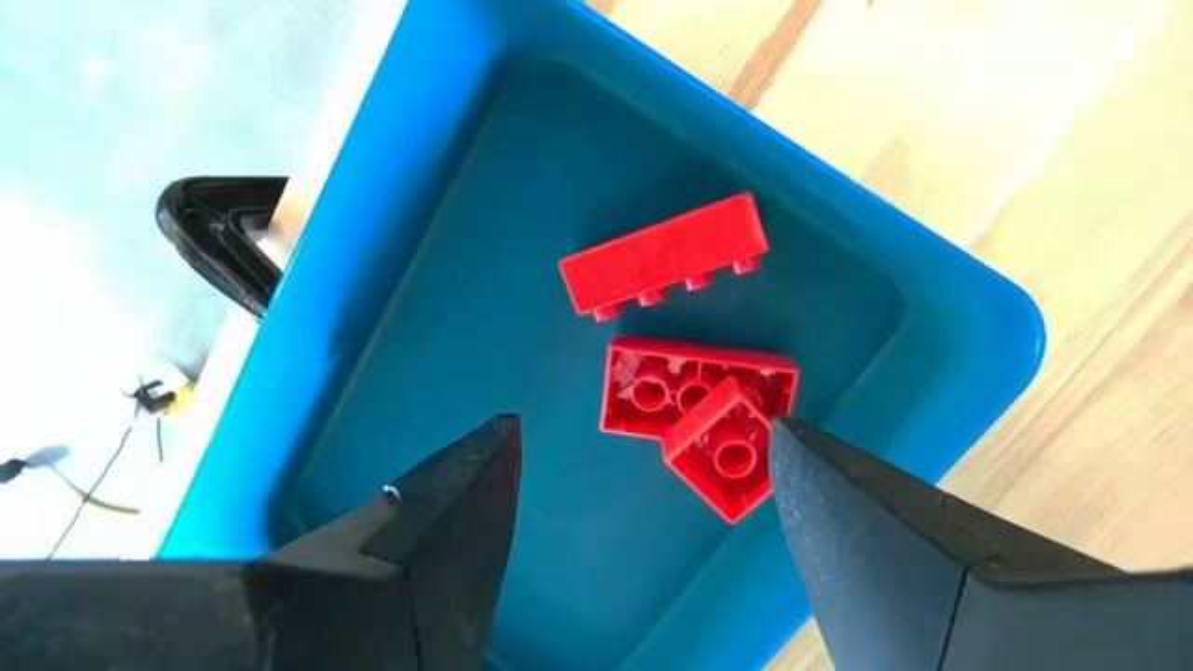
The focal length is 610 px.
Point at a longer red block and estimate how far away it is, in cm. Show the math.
Location: (705, 241)
Edge pixels: (568, 293), (762, 226)
Size in pixels = sqrt((762 - 568)**2 + (293 - 226)**2) = 205 px
True size ~ 6.5 cm
Depth = focal length * true size / size in pixels = 610 * 6.5 / 205 = 19.3 cm
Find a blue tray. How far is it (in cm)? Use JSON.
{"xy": [535, 140], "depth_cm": 22.3}
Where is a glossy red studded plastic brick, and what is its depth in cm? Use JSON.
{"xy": [664, 373], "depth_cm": 21.0}
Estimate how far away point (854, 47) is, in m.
0.200
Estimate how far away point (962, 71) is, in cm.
19.6
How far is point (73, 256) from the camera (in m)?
1.292
